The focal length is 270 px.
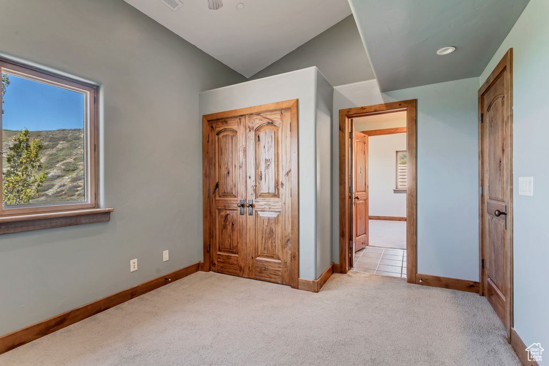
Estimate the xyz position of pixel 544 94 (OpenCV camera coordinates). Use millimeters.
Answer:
(1468, -483, 1469)

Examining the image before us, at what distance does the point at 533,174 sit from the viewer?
63.6 inches

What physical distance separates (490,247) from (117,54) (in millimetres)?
3898

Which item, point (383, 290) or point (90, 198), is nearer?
point (90, 198)

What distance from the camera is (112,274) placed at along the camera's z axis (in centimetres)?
251

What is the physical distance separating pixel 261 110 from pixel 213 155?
2.87 feet

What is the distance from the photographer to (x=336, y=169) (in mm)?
3404

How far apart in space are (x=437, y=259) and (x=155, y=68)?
3688 mm

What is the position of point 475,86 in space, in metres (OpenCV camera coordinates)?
(2.06, -0.99, 2.78)

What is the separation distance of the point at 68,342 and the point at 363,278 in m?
2.85

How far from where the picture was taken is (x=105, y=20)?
8.04ft

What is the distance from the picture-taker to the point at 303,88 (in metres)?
2.86

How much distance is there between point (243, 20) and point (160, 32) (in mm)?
949

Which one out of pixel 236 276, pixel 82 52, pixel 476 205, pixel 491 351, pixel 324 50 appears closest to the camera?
pixel 491 351

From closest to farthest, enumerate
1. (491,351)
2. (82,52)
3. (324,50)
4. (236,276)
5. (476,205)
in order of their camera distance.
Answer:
(491,351)
(82,52)
(476,205)
(236,276)
(324,50)

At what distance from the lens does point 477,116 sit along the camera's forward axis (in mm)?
2758

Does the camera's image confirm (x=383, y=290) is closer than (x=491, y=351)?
No

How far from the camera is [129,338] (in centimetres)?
200

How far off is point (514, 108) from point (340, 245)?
85.6 inches

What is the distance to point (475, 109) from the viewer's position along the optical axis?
2.77 m

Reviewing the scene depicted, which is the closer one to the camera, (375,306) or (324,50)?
(375,306)

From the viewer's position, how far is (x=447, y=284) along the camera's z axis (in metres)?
2.89

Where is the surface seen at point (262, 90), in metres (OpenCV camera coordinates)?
(-0.13, -1.05, 3.09)
